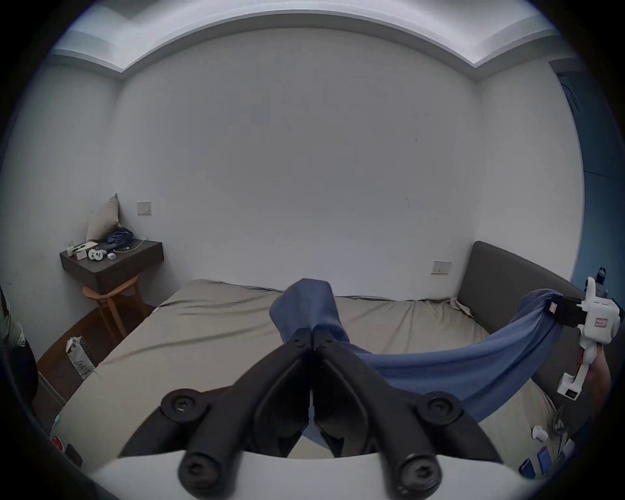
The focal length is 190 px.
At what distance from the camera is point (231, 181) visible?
3.112ft

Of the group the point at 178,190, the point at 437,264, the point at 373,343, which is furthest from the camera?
the point at 437,264

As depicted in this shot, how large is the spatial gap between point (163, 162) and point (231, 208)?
64.6 centimetres

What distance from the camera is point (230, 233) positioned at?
1038 mm

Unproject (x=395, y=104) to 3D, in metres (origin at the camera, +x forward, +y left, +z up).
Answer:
(0.801, -0.493, 0.875)

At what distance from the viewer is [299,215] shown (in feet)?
3.31

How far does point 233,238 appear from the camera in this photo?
1.05 m

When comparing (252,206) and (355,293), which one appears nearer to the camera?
(252,206)

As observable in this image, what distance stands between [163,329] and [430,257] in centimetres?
157.7

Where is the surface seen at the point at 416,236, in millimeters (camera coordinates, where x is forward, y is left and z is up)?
(1041, -645, 87)

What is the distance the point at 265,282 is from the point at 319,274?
0.34 m

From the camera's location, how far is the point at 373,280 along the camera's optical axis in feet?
3.69

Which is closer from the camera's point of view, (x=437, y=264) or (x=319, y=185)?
(x=319, y=185)

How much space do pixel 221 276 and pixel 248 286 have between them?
0.651 ft

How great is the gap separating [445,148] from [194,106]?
1634 millimetres

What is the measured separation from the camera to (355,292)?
45.22 inches

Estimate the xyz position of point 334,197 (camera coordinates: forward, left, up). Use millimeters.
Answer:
(979, -116, 293)

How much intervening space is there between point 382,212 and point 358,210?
0.490ft

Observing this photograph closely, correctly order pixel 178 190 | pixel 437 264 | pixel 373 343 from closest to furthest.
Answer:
1. pixel 373 343
2. pixel 178 190
3. pixel 437 264

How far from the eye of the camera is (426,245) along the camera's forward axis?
41.60 inches

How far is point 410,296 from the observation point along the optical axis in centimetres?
116.2

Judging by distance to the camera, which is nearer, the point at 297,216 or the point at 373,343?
the point at 373,343

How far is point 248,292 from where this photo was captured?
3.490 ft
